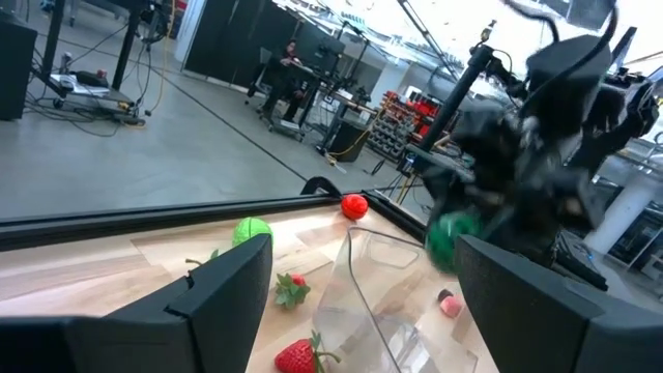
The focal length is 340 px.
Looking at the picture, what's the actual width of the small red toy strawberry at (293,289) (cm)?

The small red toy strawberry at (293,289) measures 3.2 centimetres across.

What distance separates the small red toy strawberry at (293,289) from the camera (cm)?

Measured from the camera, the small red toy strawberry at (293,289) is 33.2 centimetres away.

